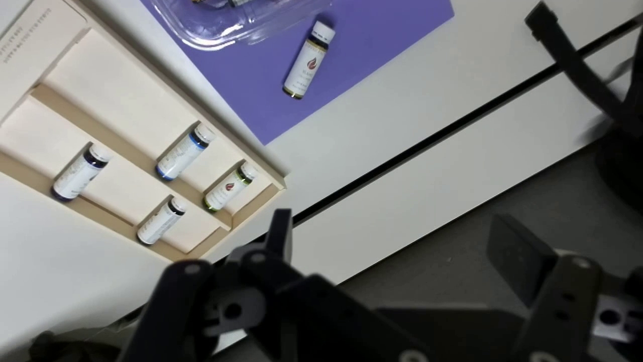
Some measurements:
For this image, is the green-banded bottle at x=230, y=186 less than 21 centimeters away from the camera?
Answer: No
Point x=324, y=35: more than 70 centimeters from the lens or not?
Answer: No
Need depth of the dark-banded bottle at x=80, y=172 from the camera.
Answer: Around 37.6 centimeters
